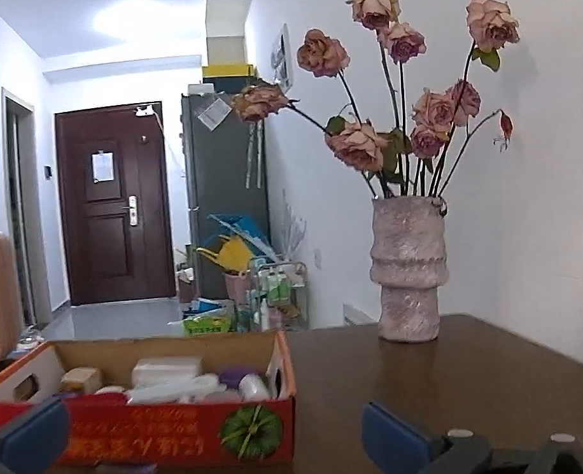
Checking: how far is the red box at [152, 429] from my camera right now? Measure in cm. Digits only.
38
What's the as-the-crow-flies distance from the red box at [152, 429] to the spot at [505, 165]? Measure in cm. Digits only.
73
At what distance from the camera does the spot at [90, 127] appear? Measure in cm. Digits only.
466
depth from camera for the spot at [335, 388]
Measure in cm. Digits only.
59
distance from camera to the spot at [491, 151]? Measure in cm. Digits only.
83
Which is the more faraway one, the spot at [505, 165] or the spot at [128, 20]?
spot at [128, 20]
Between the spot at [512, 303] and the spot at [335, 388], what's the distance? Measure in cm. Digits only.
42
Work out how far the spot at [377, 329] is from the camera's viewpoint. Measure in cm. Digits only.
85
